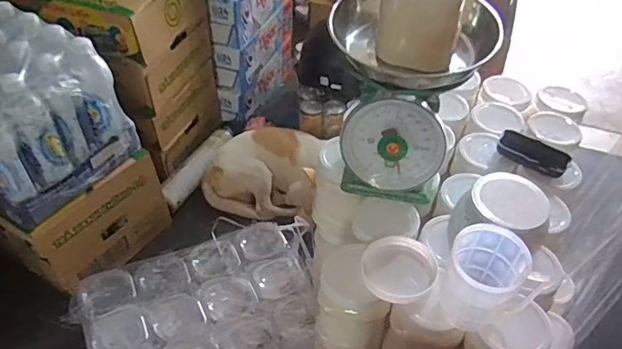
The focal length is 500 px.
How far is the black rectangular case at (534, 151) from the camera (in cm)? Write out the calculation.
Edge pixels: (499, 139), (566, 170)
True span ≈ 11.0 cm
Span in the image = √((566 - 499)² + (170 - 139)²) = 74 px
Depth = focal length × true span / span in the image = 500 × 11.0 / 74 = 74.3 cm
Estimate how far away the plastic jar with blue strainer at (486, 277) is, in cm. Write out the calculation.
Edge pixels: (476, 223), (476, 329)
True span ≈ 11.8 cm
Span in the image = 329 - 223 = 106 px
Depth = focal length × true span / span in the image = 500 × 11.8 / 106 = 55.7 cm
